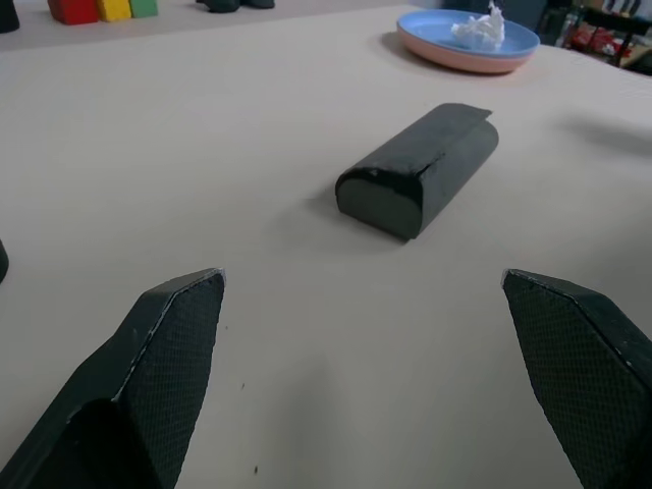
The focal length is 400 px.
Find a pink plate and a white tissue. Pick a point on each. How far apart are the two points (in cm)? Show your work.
Pink plate: pixel (446, 60), depth ≈ 49.6 cm
White tissue: pixel (483, 35), depth ≈ 52.9 cm
Difference across the image ≈ 7.9 cm
Depth difference = 52.9 - 49.6 = 3.3 cm
Total distance = √(difference across the image² + depth difference²) = √(7.9² + 3.3²) = 8.6 cm
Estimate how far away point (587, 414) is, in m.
0.068
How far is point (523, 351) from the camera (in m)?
0.092
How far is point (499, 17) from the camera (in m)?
0.529
